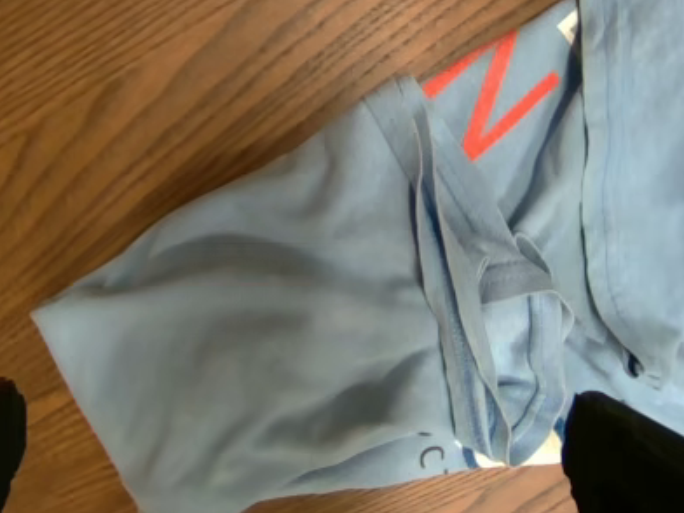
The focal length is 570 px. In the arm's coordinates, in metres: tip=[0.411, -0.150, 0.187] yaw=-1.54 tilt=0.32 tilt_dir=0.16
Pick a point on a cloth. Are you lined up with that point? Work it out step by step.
Cloth: pixel (480, 260)
Where the gripper would land: (312, 229)
Error right in the picture ≈ 0.079 m
Error up in the picture ≈ -0.012 m
Picture right, in the arm's axes = (cos(yaw), sin(yaw)) = (cos(-1.54), sin(-1.54)) = (0.031, -1.000)
Picture up, in the arm's axes = (-sin(yaw), cos(yaw)) = (1.000, 0.031)
Move = error right · picture right + error up · picture up = 0.079 · (0.031, -1.000) + (-0.012) · (1.000, 0.031) = (-0.010, -0.079) m
Goal = tip + move = (0.411, -0.150) + (-0.010, -0.079) = (0.401, -0.229) m
Length of the move = √((-0.010)² + (-0.079)²) = 0.080 m
Lined up (within 0.02 m)? 0.080 ≥ 0.02, so no
